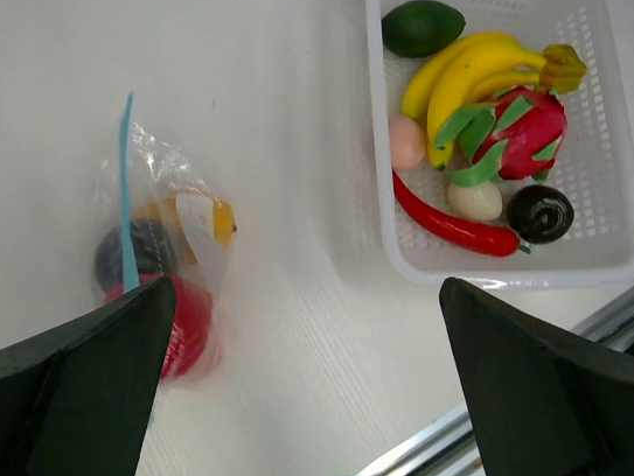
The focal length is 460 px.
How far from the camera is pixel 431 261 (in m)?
0.45

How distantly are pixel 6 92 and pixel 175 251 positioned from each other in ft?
0.73

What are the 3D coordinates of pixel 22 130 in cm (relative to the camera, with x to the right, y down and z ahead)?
(-27.8, -10.2, 42.4)

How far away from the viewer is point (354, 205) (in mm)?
482

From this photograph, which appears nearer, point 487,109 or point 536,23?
point 487,109

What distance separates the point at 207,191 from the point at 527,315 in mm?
382

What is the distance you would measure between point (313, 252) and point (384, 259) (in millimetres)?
76

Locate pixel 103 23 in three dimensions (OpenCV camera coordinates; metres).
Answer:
(-0.219, -0.220, 0.458)

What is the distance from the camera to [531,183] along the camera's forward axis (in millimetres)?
507

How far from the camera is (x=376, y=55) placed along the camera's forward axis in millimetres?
397

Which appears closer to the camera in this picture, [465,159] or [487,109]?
[487,109]

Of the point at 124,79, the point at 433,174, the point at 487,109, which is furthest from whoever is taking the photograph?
the point at 433,174

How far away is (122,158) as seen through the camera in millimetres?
439

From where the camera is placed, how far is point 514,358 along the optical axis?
0.10m

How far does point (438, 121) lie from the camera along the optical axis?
432 millimetres

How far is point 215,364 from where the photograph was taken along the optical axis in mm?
426

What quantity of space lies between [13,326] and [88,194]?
0.434ft

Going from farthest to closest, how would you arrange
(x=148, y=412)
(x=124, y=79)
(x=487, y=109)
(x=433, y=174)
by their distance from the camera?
1. (x=433, y=174)
2. (x=124, y=79)
3. (x=487, y=109)
4. (x=148, y=412)

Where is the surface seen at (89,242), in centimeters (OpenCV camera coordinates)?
(-21.1, 0.4, 42.0)

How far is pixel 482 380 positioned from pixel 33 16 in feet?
1.73

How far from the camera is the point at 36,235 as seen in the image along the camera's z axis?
0.41 m

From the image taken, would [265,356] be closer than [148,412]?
No

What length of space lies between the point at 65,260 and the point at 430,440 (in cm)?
39.1
